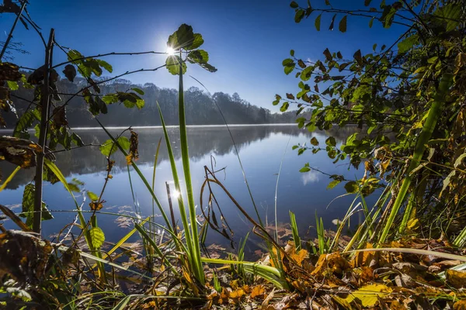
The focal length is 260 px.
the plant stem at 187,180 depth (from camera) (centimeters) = 73.0
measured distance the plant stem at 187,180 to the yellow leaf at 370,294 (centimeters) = 52.4
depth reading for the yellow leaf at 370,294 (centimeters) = 58.2
